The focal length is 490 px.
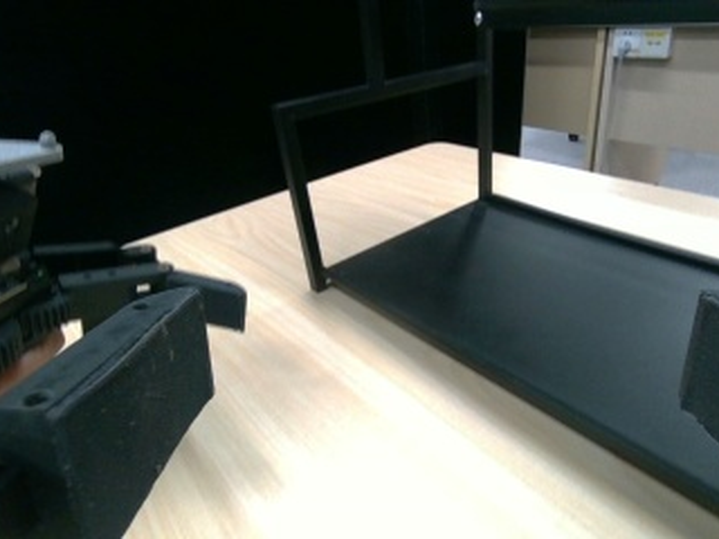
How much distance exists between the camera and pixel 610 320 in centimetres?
28.9

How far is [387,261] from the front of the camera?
378mm

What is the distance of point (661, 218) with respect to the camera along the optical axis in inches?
16.25

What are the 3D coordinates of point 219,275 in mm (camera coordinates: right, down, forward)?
(-118, 5, 428)

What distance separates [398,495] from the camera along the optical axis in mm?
216

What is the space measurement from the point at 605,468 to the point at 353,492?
113 mm

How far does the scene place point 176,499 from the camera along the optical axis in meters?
0.232

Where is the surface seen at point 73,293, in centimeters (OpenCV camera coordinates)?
(-11.7, 1.0, 21.0)

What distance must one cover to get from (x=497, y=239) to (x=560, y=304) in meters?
0.097

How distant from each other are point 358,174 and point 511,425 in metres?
0.427

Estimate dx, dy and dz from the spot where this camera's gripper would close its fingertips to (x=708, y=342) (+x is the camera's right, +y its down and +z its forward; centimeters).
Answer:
(4.2, 0.6, -3.3)

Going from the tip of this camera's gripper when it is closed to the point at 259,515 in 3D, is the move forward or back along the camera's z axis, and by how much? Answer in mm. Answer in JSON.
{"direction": "forward", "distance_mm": 107}

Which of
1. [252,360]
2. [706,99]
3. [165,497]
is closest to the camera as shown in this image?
[165,497]

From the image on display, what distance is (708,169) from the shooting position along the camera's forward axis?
1904 mm

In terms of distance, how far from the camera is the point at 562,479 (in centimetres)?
20.9

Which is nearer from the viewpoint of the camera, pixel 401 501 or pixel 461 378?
pixel 401 501

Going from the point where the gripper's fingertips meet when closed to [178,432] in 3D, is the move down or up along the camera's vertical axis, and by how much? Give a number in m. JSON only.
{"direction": "down", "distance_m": 0.021}

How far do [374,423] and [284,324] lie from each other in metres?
0.119

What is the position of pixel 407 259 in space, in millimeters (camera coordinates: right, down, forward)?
(38, -8, 376)

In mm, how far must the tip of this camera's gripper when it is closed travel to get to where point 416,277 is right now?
242

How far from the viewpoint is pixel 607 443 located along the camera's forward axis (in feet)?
0.716

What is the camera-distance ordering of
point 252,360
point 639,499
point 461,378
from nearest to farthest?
point 639,499 → point 461,378 → point 252,360

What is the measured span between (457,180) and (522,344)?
12.37 inches

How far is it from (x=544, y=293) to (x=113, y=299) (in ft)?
0.819

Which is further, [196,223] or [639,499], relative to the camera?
[196,223]

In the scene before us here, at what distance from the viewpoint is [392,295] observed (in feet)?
1.092

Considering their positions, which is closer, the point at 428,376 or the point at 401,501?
the point at 401,501
